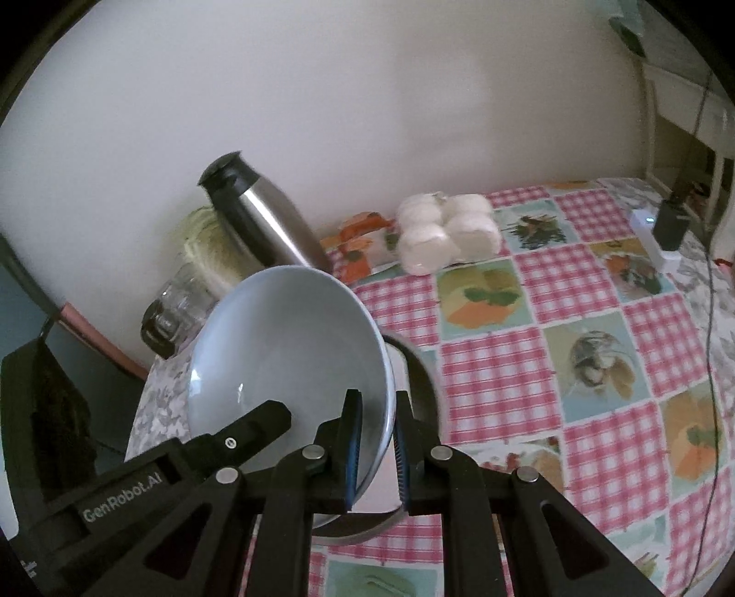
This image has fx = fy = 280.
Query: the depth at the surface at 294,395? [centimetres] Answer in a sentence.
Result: The surface at 294,395 appears at a camera distance of 14.2 cm.
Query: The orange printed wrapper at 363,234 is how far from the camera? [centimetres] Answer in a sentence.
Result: The camera is separated from the orange printed wrapper at 363,234 by 45.5 cm.
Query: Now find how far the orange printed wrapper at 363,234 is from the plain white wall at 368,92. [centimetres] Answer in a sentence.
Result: The segment joining the plain white wall at 368,92 and the orange printed wrapper at 363,234 has a length of 26.2 cm.
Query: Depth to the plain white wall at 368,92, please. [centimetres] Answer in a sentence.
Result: The distance between the lens and the plain white wall at 368,92 is 35.8 cm.
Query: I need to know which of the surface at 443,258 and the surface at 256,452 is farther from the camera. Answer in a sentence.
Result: Measured from the camera, the farther of the surface at 443,258 and the surface at 256,452 is the surface at 443,258.
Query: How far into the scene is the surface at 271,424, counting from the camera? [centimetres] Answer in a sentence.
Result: The distance from the camera to the surface at 271,424 is 12.7 cm.
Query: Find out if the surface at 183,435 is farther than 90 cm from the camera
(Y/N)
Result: N
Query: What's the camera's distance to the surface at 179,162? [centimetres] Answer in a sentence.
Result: From the viewpoint of this photo, the surface at 179,162 is 43.5 cm away.
